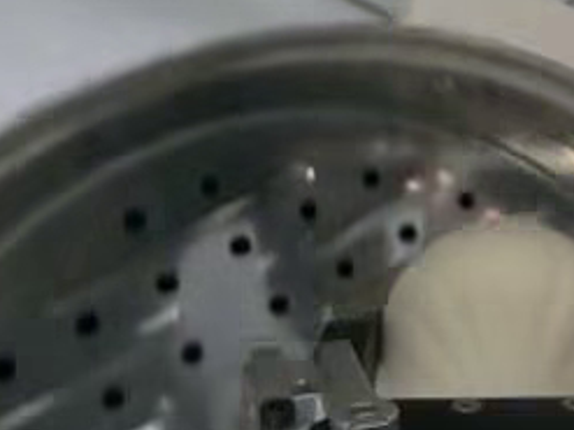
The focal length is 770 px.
Q1. Which of these two is further from the camera: the spot at 29,15, the spot at 572,212?
A: the spot at 572,212 B: the spot at 29,15
A1. B

Q2. Not the pixel distance, the real one: how far is the spot at 572,212 from the spot at 42,77?
A: 0.27m B: 0.45m
A2. A

Q3. How far off is the spot at 201,142 from whoever took this picture?
A: 0.26m B: 0.44m
A3. A

Q4. what is distance of the spot at 293,117 to the camera
A: 0.48m B: 0.14m C: 0.26m D: 0.91m
A4. C

Q5. So how far away from us is the spot at 140,33 in this picture?
A: 0.28m B: 0.42m C: 0.19m
A5. B

Q6. Nearer to camera: the spot at 375,268, or the spot at 42,77?
A: the spot at 375,268 B: the spot at 42,77
A6. A

Q7. How distant is the spot at 201,142 from the spot at 293,117?
A7. 0.03m

Q8. What distance is there between the spot at 140,33 and the spot at 375,268?
A: 0.41m B: 0.77m C: 1.45m D: 0.22m
A8. D

